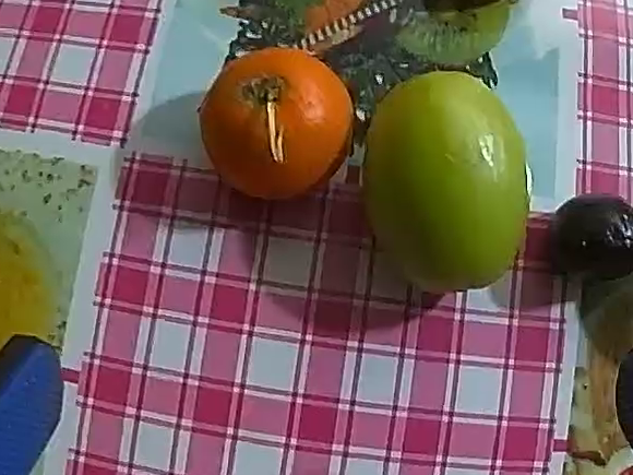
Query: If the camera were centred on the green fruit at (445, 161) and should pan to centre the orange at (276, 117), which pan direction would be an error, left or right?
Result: Right.
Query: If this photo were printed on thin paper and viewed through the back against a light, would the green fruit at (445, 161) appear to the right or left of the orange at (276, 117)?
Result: Left.
